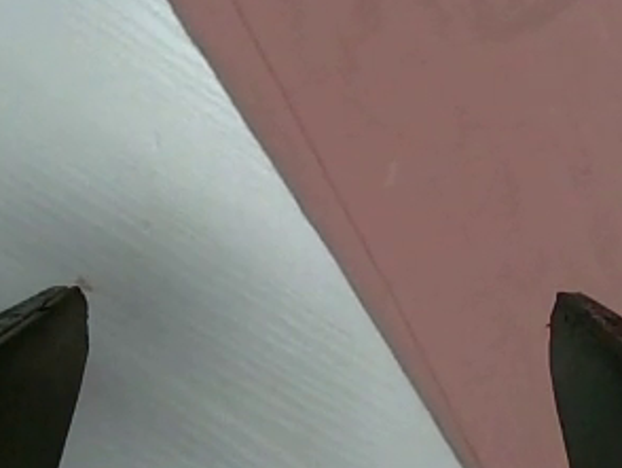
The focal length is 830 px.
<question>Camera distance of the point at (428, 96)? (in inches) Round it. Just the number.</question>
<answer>12</answer>
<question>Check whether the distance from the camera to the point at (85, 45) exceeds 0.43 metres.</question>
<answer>No</answer>
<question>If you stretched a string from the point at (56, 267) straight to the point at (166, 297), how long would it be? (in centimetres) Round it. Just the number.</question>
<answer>4</answer>
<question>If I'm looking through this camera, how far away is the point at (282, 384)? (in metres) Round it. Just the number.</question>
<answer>0.31</answer>
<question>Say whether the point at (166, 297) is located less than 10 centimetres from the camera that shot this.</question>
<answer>No</answer>
